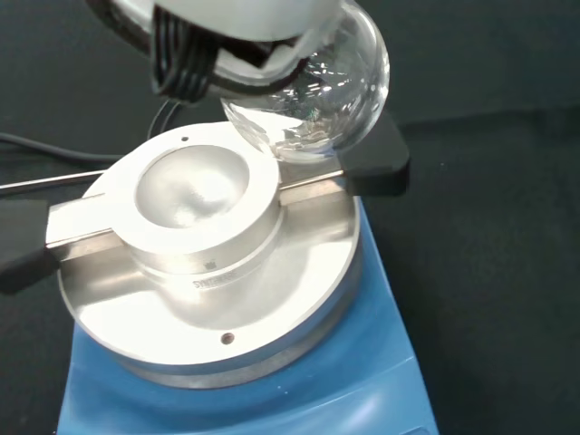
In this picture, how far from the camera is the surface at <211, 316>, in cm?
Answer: Roughly 23.0 cm
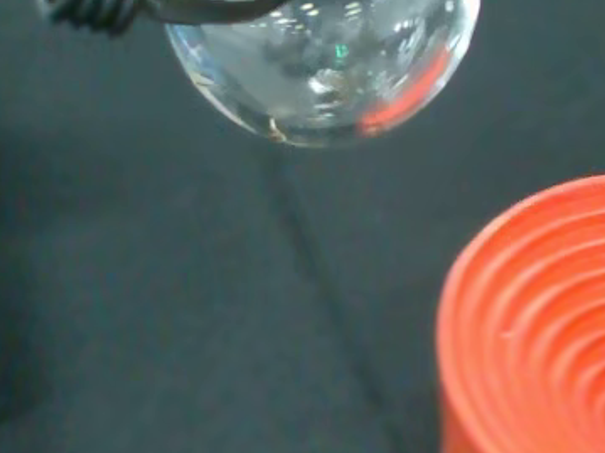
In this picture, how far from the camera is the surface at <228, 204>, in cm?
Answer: Roughly 34.3 cm
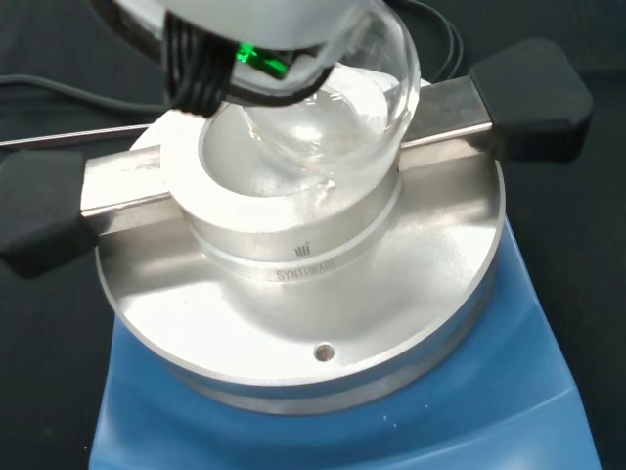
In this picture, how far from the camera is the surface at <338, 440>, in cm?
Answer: Roughly 18.8 cm
